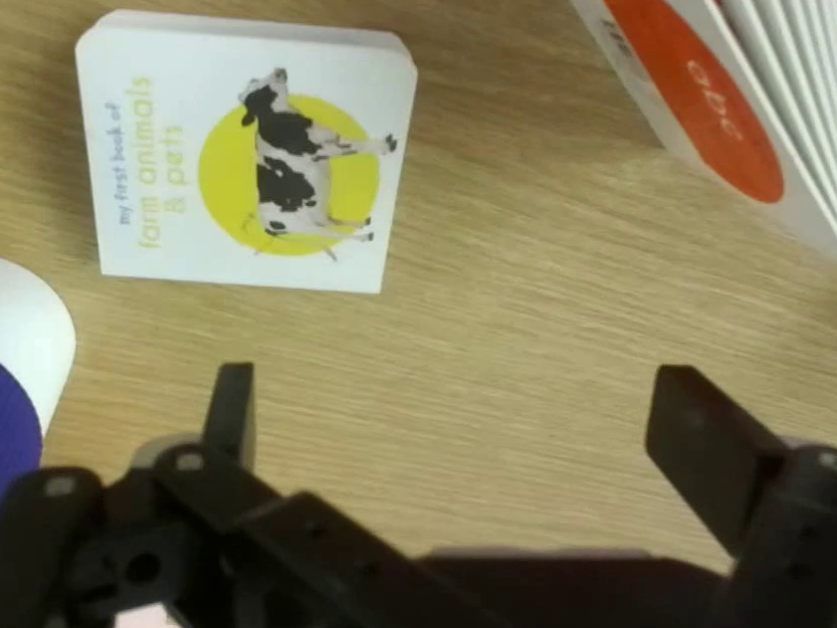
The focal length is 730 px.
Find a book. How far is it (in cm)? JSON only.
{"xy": [248, 112], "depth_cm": 22.2}
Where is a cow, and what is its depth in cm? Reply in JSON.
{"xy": [297, 145], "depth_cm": 22.8}
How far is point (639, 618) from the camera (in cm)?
8.5
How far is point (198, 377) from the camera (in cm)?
29.9
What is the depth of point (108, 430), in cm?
31.1
